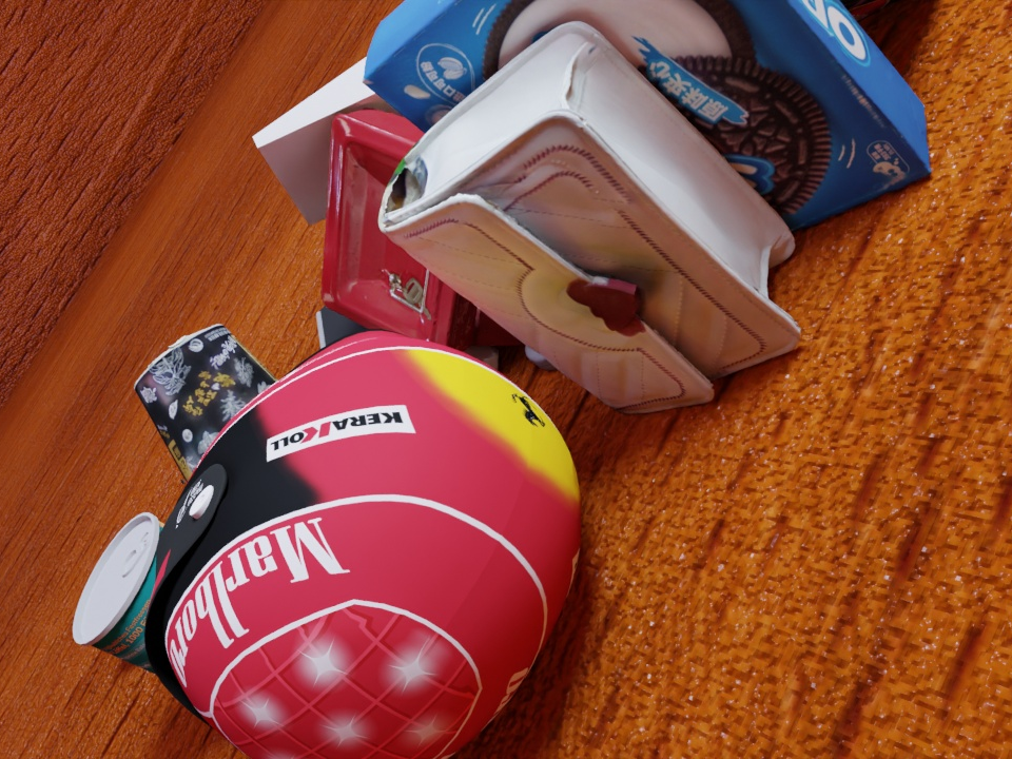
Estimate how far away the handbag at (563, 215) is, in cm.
51.4
